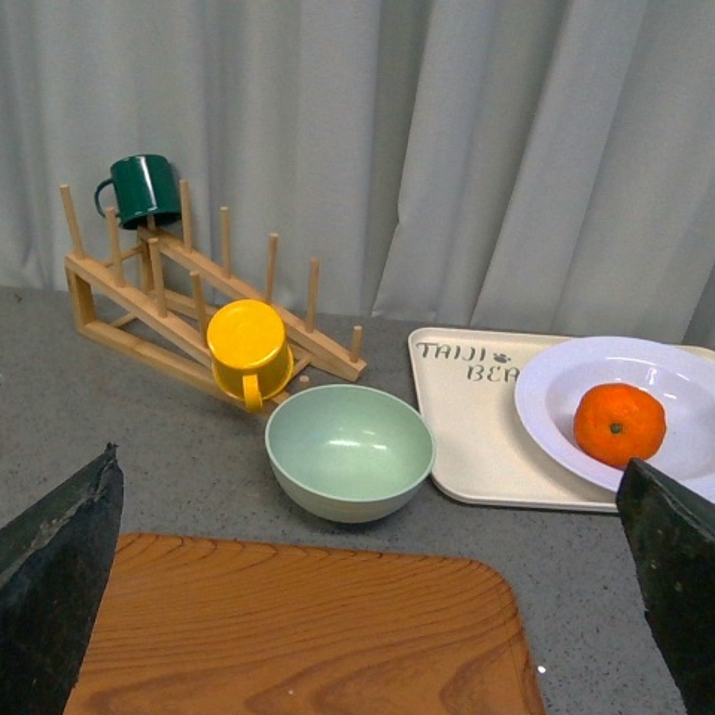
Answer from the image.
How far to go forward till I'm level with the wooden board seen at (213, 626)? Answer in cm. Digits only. 16.9
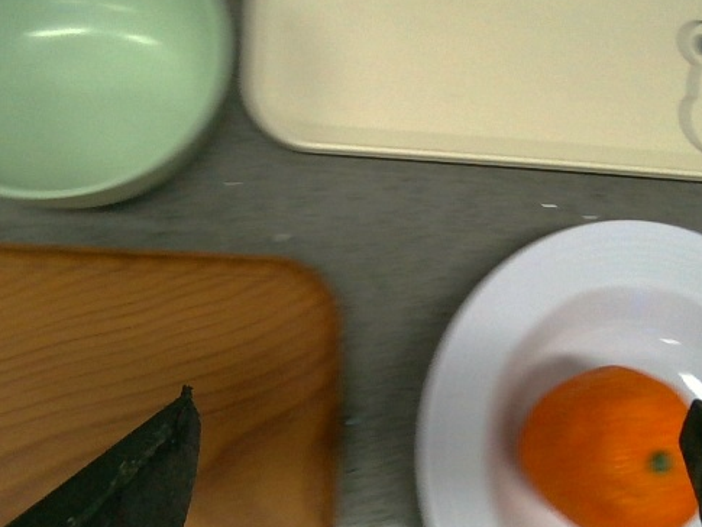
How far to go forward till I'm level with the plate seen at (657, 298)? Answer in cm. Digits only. 16.8
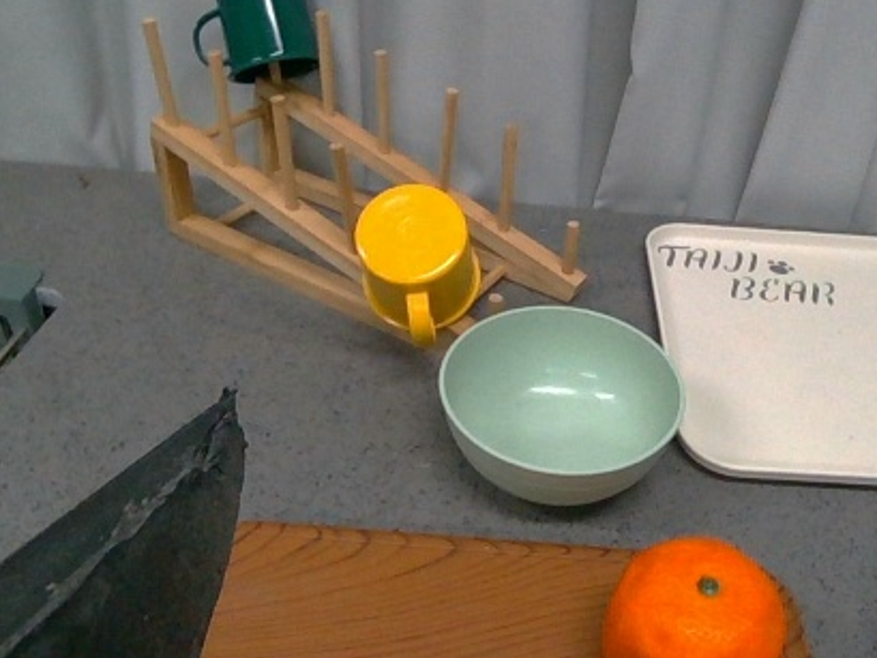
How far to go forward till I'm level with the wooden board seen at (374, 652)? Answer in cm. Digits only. 16.7
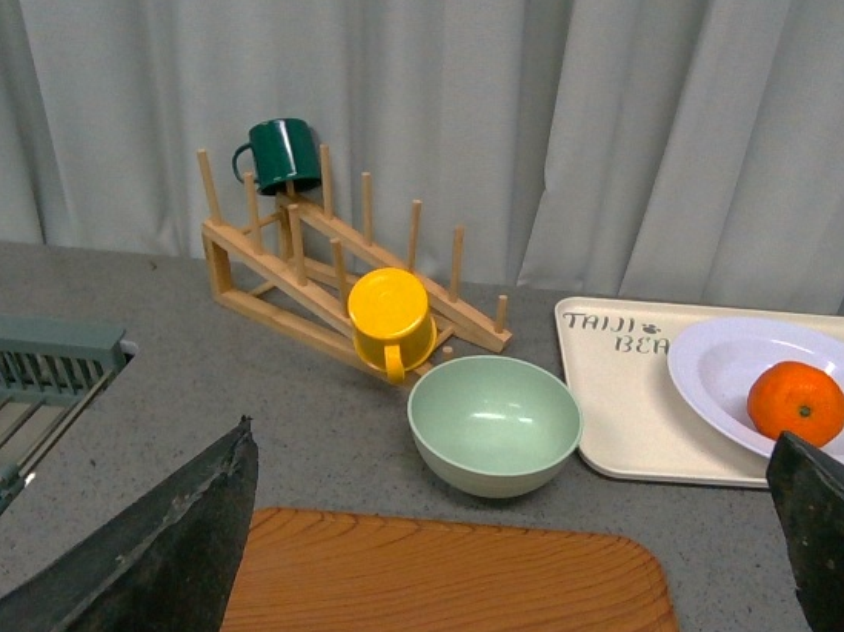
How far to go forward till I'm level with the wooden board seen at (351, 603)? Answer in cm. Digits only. 17.0
